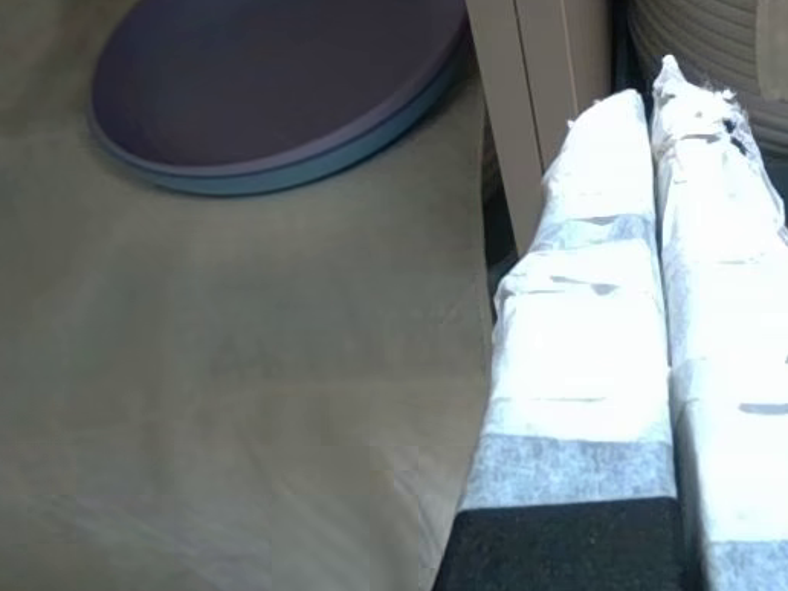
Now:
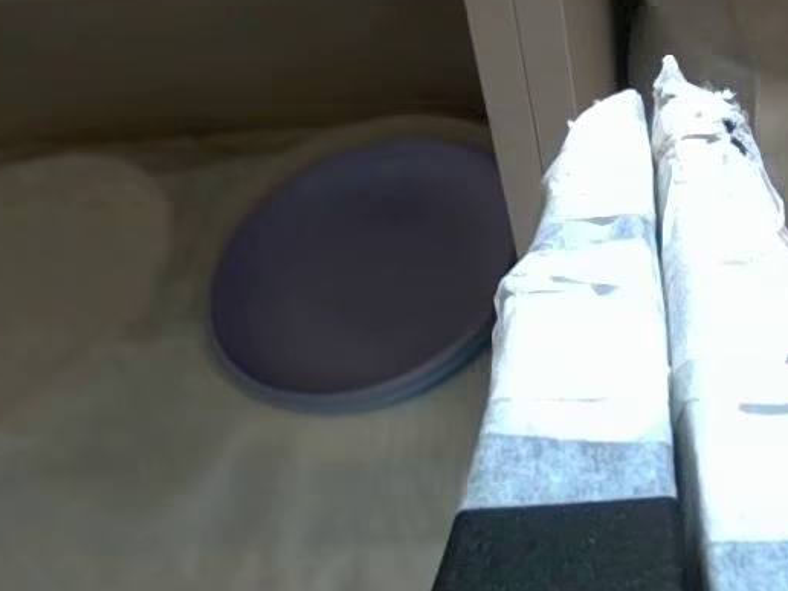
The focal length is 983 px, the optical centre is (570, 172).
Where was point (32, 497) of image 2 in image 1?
out of view
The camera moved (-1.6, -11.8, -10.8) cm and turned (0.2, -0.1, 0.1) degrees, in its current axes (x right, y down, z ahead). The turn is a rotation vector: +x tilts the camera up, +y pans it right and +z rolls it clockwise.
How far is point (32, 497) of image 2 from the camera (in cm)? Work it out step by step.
In image 1: out of view, so can't triangulate
Depth by eye ≈ 55.4 cm
